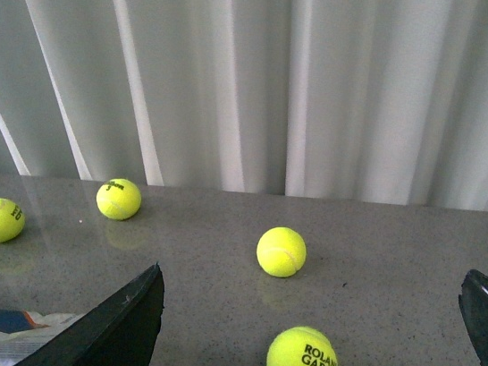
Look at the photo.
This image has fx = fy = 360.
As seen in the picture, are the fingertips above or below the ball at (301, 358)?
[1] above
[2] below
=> 1
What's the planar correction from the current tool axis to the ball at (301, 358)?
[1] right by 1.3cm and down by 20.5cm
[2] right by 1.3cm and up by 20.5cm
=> 1
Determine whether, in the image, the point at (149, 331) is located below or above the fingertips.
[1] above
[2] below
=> 2
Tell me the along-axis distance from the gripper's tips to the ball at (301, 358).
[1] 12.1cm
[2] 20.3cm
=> 1
